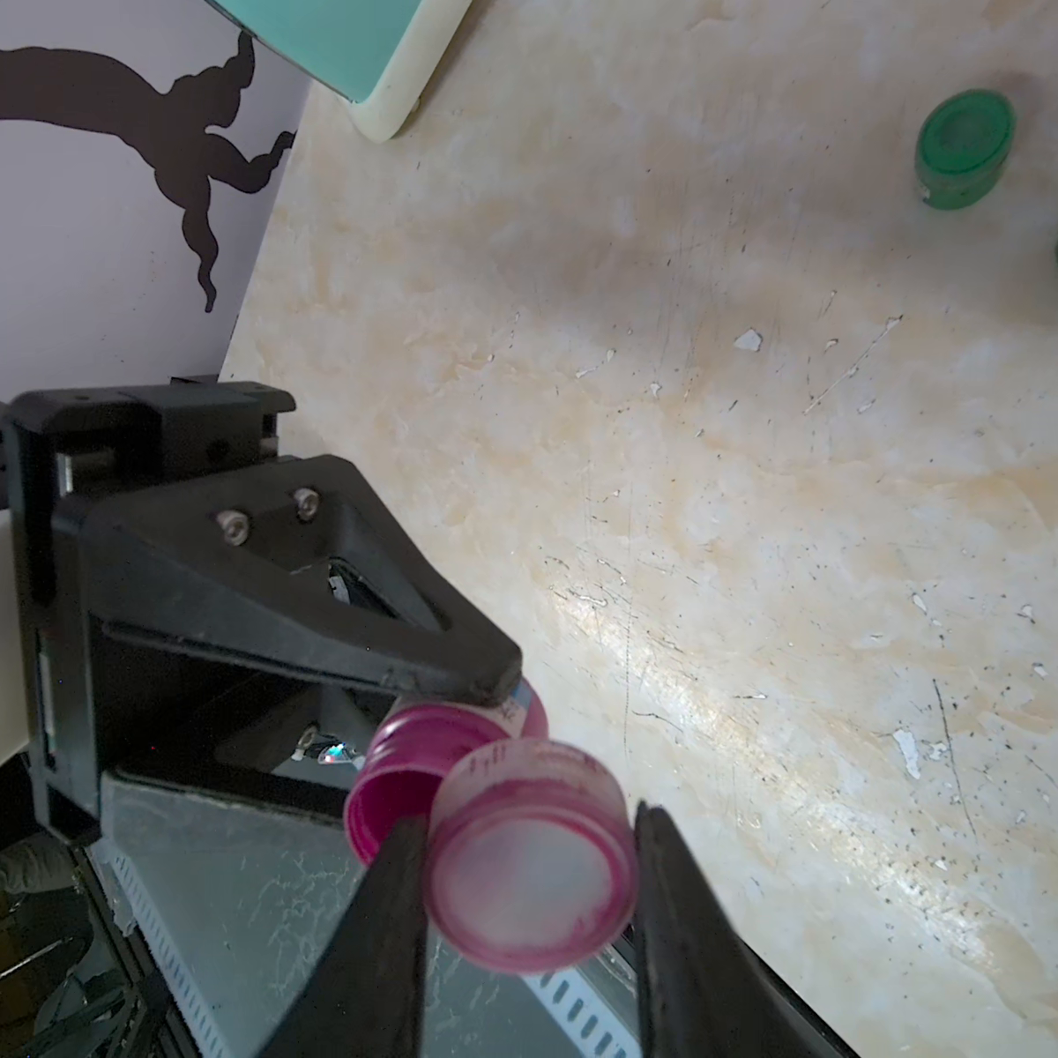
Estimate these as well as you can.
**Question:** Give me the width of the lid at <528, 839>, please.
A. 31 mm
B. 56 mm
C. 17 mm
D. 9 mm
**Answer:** A

